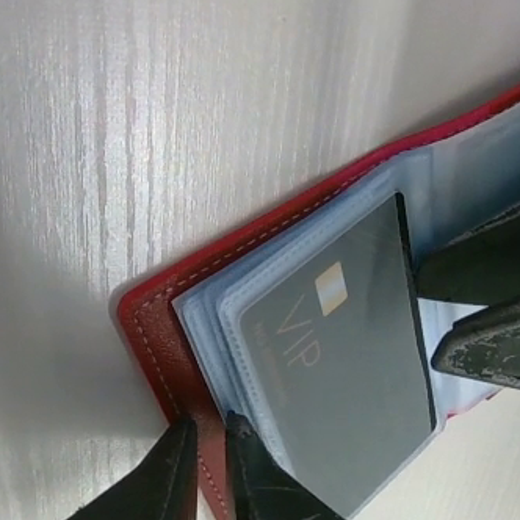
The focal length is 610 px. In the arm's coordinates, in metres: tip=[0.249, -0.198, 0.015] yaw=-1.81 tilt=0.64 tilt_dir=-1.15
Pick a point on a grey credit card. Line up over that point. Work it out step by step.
Grey credit card: pixel (334, 342)
Going straight down, the gripper lands at: (205, 426)
Error right in the picture ~ 0.033 m
Error up in the picture ~ 0.017 m
Picture right, in the arm's axes = (cos(yaw), sin(yaw)) = (cos(-1.81), sin(-1.81)) = (-0.237, -0.972)
Picture up, in the arm's axes = (-sin(yaw), cos(yaw)) = (0.972, -0.237)
Move = error right * picture right + error up * picture up = 0.033 * (-0.237, -0.972) + 0.017 * (0.972, -0.237) = (0.009, -0.036) m
New position = tip + move = (0.249, -0.198) + (0.009, -0.036) = (0.258, -0.234) m
Distance to move = sqrt(0.009**2 + (-0.036)**2) = 0.037 m
Already lined up (within 0.02 m)? 0.037 >= 0.02, so no
